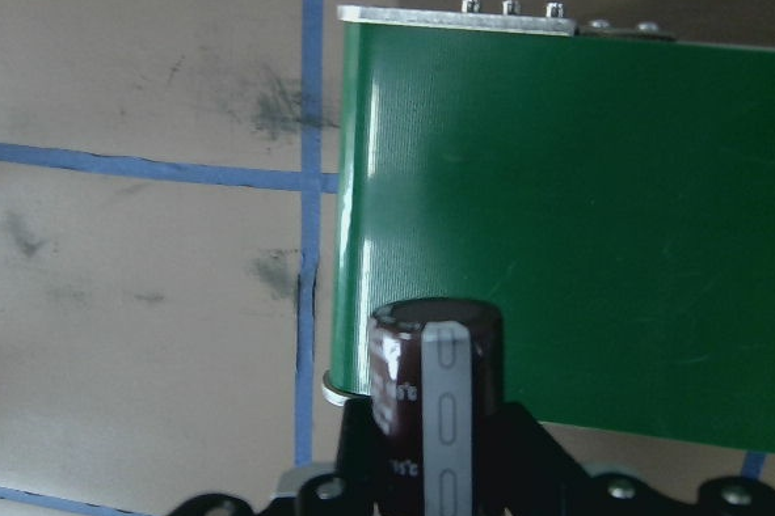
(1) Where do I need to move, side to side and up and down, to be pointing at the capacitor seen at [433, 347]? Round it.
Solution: left: 0.00 m, then up: 0.04 m
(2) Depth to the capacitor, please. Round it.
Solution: 0.12 m
